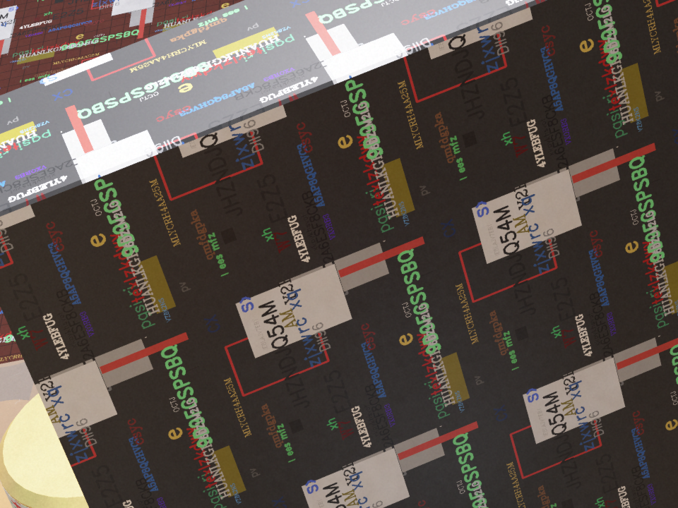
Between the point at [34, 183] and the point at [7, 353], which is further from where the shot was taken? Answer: The point at [7, 353], by depth.
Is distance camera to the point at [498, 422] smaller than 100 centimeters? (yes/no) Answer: yes
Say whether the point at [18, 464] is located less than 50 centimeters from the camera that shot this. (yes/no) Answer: no
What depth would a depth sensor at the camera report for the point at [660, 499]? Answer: The camera is 65.0 centimeters from the point at [660, 499].
